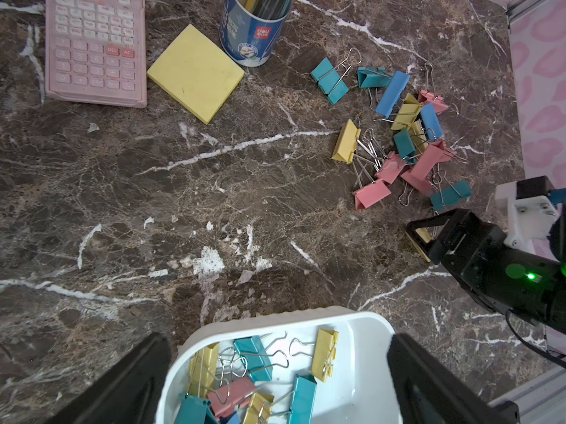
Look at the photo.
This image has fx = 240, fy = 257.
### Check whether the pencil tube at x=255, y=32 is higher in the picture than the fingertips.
Yes.

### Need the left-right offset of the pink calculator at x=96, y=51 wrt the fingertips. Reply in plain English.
For the pink calculator at x=96, y=51: 17.4 centimeters left.

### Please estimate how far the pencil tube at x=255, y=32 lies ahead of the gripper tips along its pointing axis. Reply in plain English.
Roughly 23.5 centimeters.

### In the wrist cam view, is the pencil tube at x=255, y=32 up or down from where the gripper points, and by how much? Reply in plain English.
About 13.1 centimeters up.

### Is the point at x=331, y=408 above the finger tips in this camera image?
No.

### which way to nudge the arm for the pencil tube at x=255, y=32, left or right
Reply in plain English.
Left for the pencil tube at x=255, y=32.

